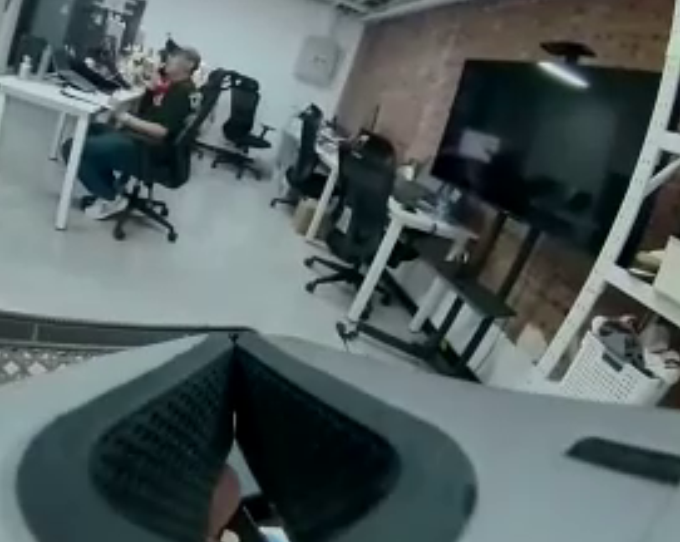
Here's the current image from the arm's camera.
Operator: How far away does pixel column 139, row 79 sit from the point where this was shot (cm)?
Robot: 259.9 centimetres from the camera.
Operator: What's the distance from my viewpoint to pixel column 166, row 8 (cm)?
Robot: Roughly 351.3 centimetres from the viewpoint.
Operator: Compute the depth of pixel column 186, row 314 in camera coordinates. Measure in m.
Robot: That's 1.774 metres.
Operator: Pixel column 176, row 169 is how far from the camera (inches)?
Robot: It's 83.1 inches away.
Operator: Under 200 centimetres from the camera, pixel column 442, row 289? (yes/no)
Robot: no
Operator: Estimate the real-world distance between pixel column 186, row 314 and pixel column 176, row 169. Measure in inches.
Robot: Looks like 36.8 inches.
